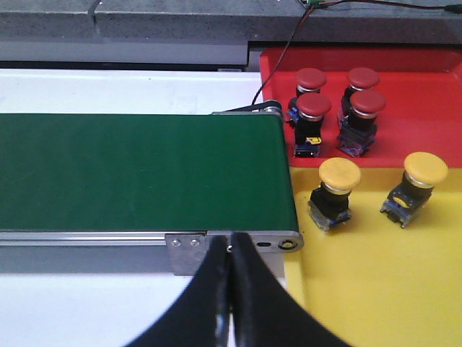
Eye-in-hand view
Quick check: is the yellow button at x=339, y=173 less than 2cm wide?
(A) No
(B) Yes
A
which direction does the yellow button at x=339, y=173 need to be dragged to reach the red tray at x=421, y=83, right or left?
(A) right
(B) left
A
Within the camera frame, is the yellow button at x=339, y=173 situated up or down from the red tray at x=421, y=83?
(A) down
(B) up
A
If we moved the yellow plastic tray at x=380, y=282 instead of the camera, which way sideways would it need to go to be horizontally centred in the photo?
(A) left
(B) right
A
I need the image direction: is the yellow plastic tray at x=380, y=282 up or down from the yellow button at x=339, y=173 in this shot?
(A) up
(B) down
B
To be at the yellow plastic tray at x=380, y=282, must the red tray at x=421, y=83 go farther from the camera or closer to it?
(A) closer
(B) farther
A
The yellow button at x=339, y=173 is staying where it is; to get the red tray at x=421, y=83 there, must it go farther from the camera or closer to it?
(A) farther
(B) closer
B
